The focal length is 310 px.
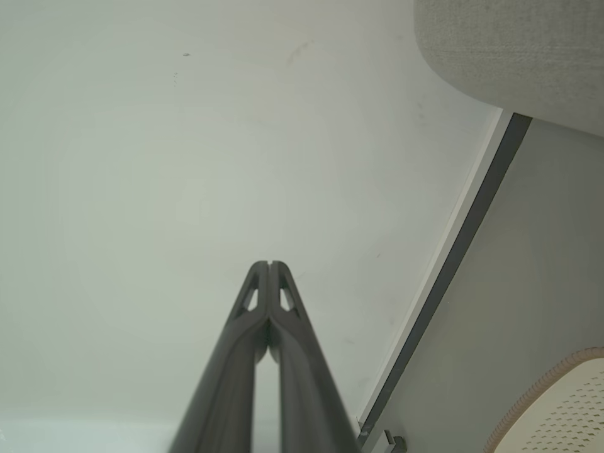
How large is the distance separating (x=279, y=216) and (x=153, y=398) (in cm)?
68.3

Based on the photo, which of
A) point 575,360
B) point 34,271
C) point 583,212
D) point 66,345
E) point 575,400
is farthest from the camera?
point 66,345

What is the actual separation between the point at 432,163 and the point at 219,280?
18.95 inches

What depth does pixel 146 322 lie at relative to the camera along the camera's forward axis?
26.72 inches

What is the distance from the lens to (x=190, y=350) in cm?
74.5

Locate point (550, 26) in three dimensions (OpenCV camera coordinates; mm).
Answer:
(145, -117, 192)

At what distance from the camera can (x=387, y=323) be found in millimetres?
787

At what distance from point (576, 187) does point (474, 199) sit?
0.161m

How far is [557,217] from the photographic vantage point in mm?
513

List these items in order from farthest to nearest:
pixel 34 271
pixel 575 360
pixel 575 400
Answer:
pixel 34 271 → pixel 575 400 → pixel 575 360

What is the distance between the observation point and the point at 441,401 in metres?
0.720

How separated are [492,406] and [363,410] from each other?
0.484m

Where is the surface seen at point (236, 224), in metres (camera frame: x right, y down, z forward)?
(-0.128, -0.003, 0.594)

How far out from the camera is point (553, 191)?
0.526 metres

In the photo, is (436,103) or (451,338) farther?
(451,338)

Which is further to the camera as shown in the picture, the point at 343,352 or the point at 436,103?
the point at 343,352

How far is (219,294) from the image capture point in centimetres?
67.0

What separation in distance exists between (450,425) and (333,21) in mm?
832

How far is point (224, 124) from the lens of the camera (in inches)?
19.83

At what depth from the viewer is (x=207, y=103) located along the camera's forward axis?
485 mm

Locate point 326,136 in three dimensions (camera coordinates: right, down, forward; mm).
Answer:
(39, -151, 538)

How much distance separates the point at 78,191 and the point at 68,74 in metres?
0.190

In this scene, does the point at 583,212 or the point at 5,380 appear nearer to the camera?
the point at 583,212
